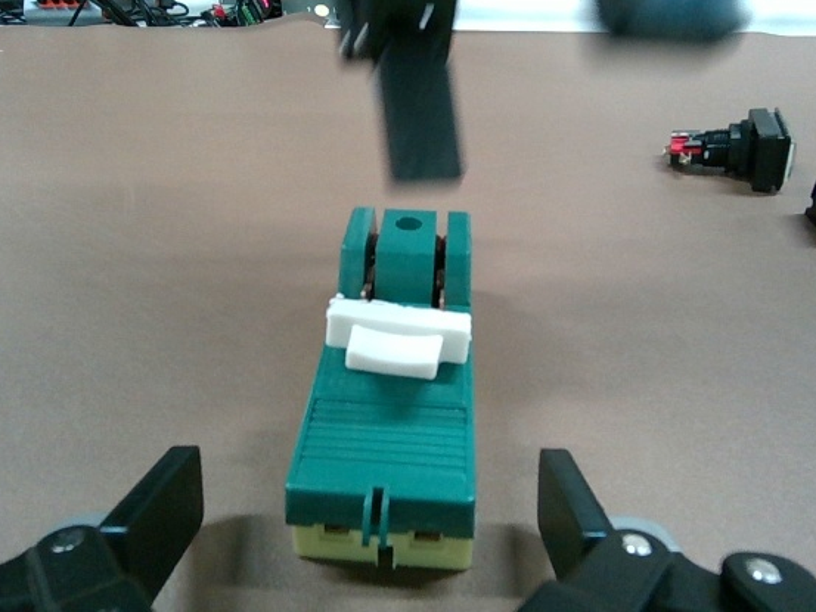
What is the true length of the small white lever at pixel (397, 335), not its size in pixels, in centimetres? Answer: Roughly 3.9 centimetres
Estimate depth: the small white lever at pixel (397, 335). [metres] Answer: Roughly 0.155 metres
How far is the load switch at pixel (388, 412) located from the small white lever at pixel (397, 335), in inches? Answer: Roughly 0.8 inches
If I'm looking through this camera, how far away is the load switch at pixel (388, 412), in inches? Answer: Roughly 5.7 inches
